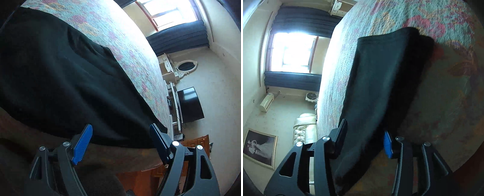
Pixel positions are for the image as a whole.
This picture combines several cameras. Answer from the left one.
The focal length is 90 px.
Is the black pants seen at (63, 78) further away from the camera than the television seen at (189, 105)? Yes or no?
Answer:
no
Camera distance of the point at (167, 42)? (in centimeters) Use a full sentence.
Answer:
The z-distance from the camera to the point at (167, 42) is 236 cm.
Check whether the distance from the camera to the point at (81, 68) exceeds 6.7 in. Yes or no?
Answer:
no
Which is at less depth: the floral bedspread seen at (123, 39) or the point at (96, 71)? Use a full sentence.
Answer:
Between the floral bedspread seen at (123, 39) and the point at (96, 71), the lens is nearest to the point at (96, 71).
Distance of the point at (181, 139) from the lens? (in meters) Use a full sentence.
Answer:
The point at (181, 139) has a depth from the camera of 1.38 m.
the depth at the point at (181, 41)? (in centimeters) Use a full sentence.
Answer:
From the viewpoint of this photo, the point at (181, 41) is 213 cm away.
